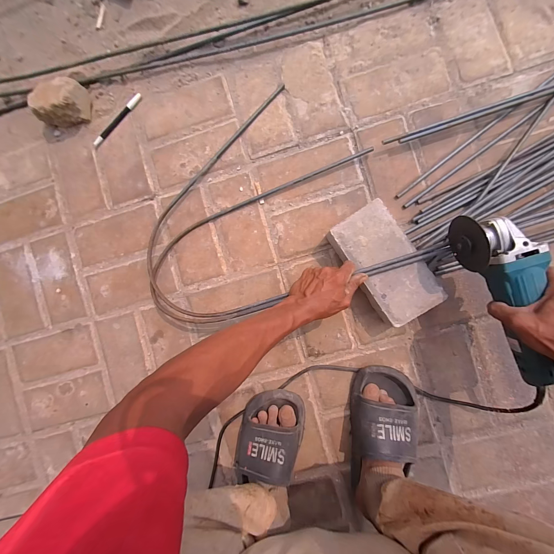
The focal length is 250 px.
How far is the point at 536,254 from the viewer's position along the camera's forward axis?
0.33 meters

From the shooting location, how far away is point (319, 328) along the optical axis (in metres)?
0.49

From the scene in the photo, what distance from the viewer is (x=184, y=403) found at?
0.21 m

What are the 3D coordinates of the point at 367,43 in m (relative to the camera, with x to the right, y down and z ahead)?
(0.182, -0.471, 0.502)

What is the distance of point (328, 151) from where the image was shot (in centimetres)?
49.5

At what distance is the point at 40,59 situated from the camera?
564 millimetres

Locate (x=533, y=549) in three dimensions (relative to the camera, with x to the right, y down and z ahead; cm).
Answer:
(19.2, 20.5, 18.7)

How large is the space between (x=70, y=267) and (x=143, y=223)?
188 mm

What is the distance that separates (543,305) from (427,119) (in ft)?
1.25

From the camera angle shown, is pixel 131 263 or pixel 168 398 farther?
pixel 131 263

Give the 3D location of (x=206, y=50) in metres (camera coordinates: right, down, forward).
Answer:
(-0.149, -0.481, 0.529)

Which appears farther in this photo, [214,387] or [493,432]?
[493,432]

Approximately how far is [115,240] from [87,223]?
3.22 inches

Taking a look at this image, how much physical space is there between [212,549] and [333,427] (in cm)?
30.8

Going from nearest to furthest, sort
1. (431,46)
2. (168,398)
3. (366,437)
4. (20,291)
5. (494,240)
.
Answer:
(168,398) < (494,240) < (366,437) < (431,46) < (20,291)

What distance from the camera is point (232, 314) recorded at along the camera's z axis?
45.1 centimetres

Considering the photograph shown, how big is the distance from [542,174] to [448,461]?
1.836 ft

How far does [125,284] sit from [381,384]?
0.56m

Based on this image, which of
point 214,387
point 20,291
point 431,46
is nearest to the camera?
point 214,387

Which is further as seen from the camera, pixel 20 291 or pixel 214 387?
pixel 20 291

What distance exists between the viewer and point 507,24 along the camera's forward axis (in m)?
0.47

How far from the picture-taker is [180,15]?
527 millimetres

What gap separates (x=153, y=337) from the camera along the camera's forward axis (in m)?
0.53
